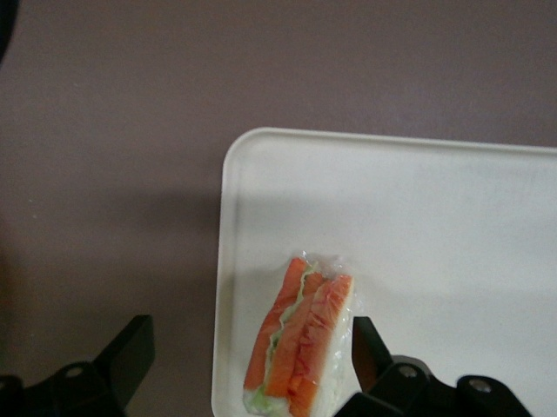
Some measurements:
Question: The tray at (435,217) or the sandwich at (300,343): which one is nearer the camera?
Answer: the sandwich

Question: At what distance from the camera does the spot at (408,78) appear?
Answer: 24.9 cm

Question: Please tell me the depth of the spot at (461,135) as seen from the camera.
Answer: 25.0 cm

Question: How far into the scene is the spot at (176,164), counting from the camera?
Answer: 27.9 cm

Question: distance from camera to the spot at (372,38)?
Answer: 24.9 cm

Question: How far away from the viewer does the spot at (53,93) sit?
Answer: 28.3 cm

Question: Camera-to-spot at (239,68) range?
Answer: 26.2 cm

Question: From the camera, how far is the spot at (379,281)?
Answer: 27.0 cm

